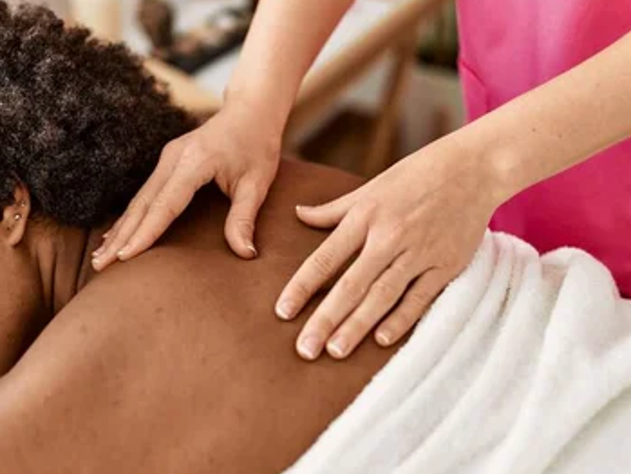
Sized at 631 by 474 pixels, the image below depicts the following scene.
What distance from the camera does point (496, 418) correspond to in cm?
85

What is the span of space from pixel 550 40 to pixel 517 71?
0.08 m

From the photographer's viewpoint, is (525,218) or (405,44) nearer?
(525,218)

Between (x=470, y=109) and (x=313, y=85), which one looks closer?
(x=470, y=109)

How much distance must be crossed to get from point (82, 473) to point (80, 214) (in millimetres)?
296

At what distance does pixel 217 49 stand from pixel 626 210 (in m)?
1.12

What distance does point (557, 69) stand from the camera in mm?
1181

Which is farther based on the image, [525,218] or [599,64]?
[525,218]

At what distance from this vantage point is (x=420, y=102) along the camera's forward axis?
314 cm

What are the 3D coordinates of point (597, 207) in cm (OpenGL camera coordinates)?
(34, 4, -121)

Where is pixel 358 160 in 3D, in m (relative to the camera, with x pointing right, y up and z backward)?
(0.14, 0.25, -3.18)

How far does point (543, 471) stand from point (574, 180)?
462mm

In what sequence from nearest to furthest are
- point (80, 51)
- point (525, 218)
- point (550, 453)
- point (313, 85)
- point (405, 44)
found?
point (550, 453), point (80, 51), point (525, 218), point (313, 85), point (405, 44)

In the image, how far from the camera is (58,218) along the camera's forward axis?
976 mm

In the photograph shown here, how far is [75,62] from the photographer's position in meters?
1.01

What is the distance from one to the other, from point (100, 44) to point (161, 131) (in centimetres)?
12

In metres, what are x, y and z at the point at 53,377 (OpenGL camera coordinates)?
(-0.22, -0.12, -0.79)

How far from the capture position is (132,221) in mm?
943

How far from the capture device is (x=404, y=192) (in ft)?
3.05

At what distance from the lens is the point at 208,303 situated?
2.84 ft

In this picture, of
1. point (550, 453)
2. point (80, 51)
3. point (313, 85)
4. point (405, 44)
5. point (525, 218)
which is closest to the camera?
point (550, 453)

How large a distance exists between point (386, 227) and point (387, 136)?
202 centimetres

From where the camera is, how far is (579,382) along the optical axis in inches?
33.6
